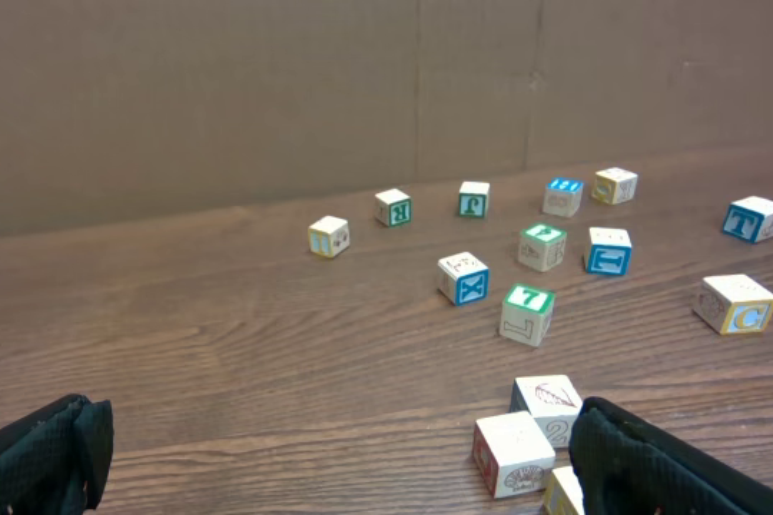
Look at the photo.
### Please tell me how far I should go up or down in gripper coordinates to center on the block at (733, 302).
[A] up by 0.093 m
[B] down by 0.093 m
[B] down by 0.093 m

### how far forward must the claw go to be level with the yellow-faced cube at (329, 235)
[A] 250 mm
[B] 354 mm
[B] 354 mm

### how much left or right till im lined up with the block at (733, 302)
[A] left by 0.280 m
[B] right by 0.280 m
[B] right by 0.280 m

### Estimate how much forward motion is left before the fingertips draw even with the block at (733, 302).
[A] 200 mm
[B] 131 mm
[A] 200 mm

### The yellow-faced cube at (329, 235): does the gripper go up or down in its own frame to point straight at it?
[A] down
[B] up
[A] down

